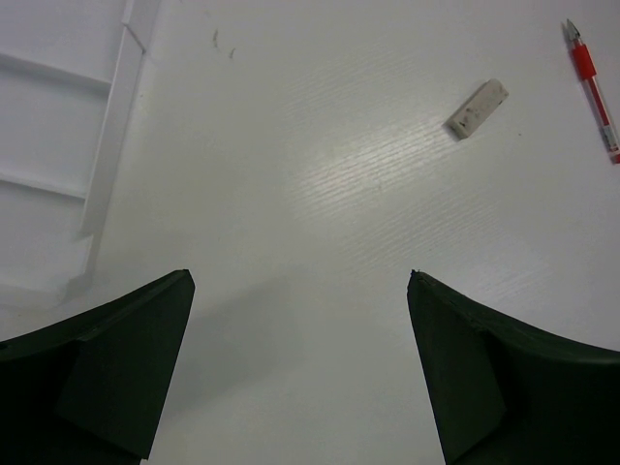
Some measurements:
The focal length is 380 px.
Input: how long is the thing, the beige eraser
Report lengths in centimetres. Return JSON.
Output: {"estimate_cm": 5.9}
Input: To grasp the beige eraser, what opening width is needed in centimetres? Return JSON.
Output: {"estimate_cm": 2.3}
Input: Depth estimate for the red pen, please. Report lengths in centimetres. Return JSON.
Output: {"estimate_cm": 34.2}
